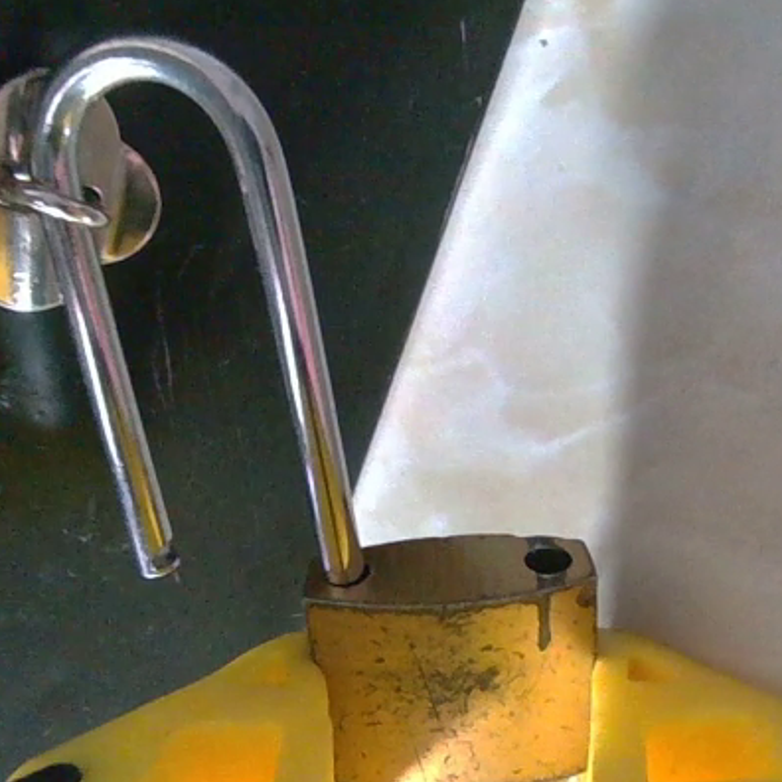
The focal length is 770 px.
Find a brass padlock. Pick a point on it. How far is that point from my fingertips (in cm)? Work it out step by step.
Where the fingertips would meet: at (444, 672), depth: about 9.4 cm
Brass padlock: at (457, 656), depth: about 7.9 cm
Forward = object depth - fingertip depth = 7.9 - 9.4 = -1.5 cm
Right of the fingertips: about 0.1 cm
Down from the fingertips: about -0.7 cm
Distance = sqrt(forward^2 + right^2 + down^2) = sqrt((-1.5)^2 + 0.1^2 + (-0.7)^2) = 1.7 cm
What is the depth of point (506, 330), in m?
0.106
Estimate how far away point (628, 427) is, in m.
0.093
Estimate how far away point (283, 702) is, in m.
0.074
